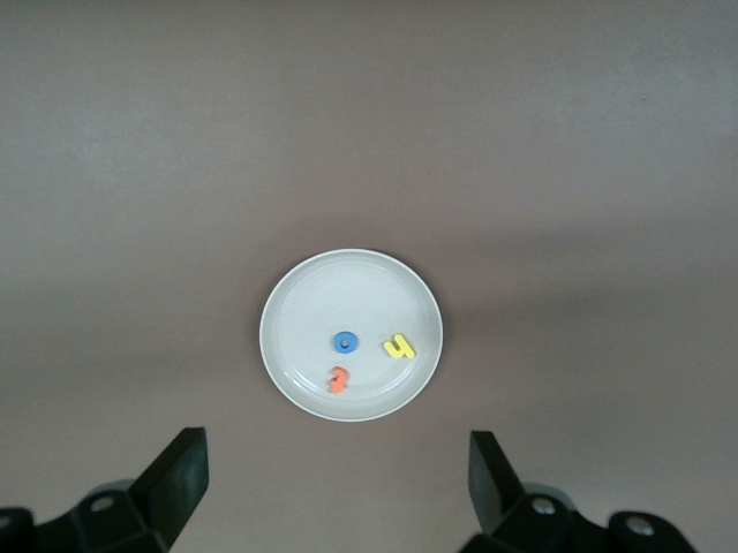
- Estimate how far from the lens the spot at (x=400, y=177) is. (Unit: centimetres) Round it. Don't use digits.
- forty-seven centimetres
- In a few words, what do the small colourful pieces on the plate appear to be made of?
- Plastic or foam
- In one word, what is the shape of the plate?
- Round
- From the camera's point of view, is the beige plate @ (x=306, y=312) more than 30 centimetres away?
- yes
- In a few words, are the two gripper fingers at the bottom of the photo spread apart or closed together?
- Spread apart
